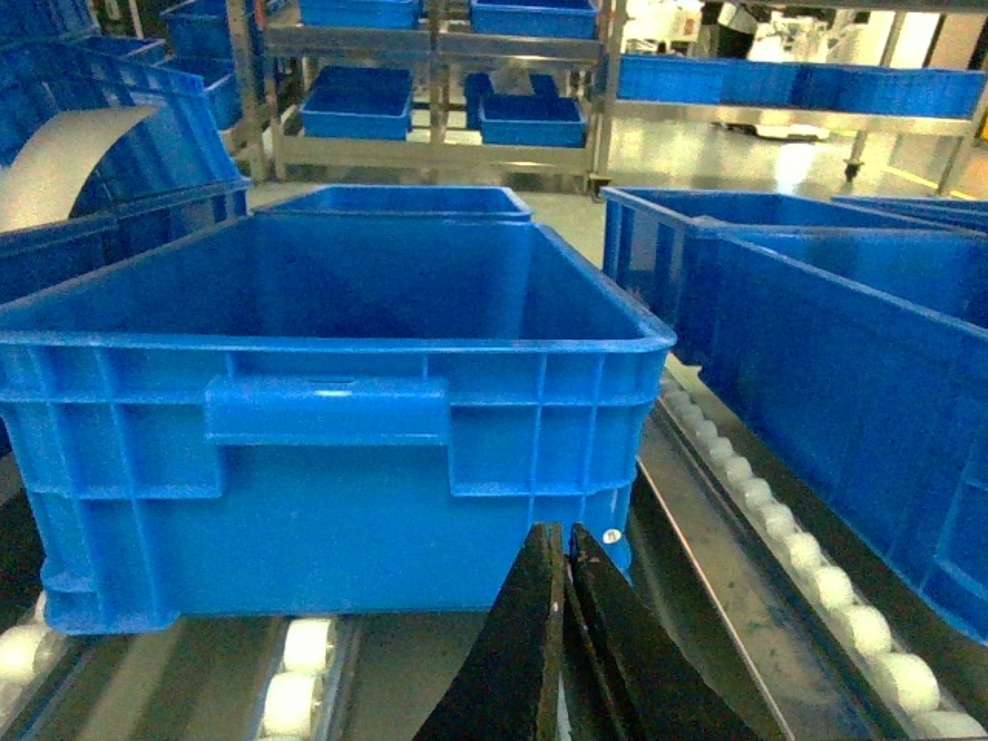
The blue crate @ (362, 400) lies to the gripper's left.
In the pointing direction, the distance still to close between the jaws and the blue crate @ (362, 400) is 14.7 centimetres.
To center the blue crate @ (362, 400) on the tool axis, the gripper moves 6.9 centimetres to the left and 6.9 centimetres down.
